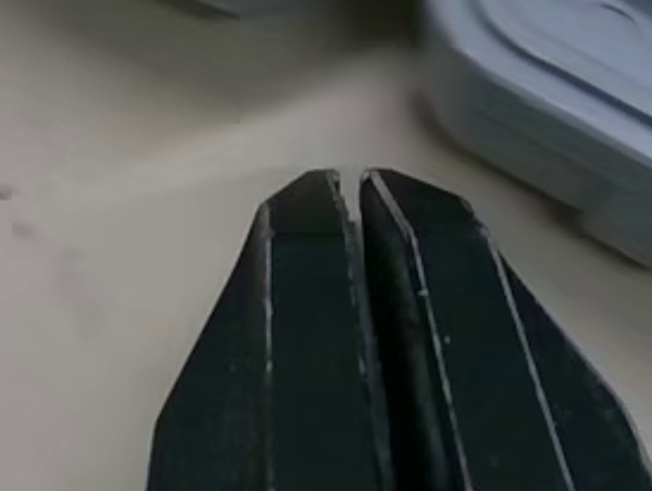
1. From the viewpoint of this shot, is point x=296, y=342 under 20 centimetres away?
Yes.
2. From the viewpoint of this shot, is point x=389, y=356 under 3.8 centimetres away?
No.
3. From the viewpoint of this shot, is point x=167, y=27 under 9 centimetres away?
No.
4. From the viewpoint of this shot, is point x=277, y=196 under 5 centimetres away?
No.
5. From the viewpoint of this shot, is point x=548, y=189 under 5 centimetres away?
No.
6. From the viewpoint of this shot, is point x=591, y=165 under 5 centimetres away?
No.
